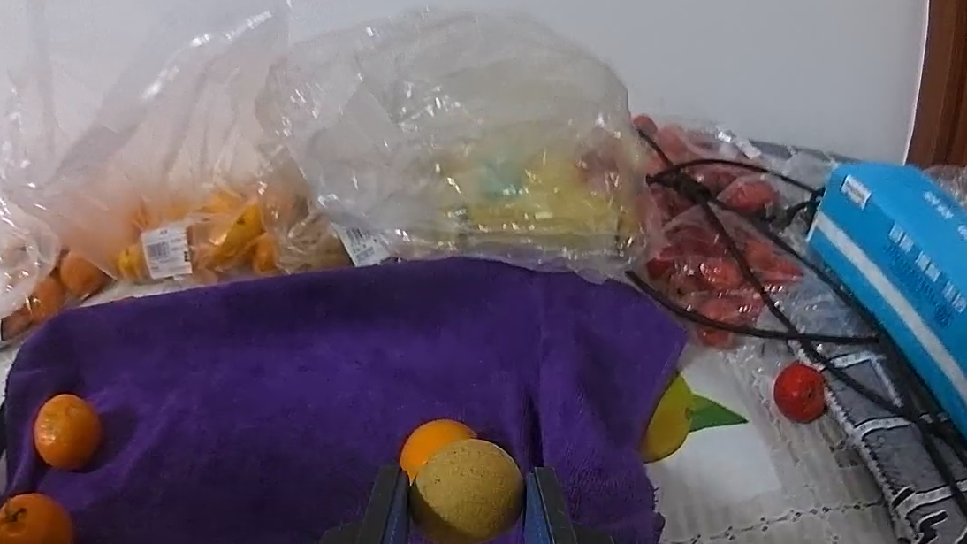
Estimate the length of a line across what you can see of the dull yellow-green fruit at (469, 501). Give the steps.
Real size ≈ 2.3 cm
Endpoints: (443, 445), (488, 541)
Apparent size = √((488 - 443)² + (541 - 445)²) = 106 px
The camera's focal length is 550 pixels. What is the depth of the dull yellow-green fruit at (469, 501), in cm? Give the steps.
Depth = focal length × real size / apparent size = 550 × 2.3 / 106 = 11.9 cm
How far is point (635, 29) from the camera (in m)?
0.350
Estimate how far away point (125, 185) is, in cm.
28.4
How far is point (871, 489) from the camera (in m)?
0.184
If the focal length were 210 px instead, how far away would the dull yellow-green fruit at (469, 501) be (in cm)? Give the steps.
Depth = focal length × real size / apparent size = 210 × 2.3 / 106 = 4.6 cm
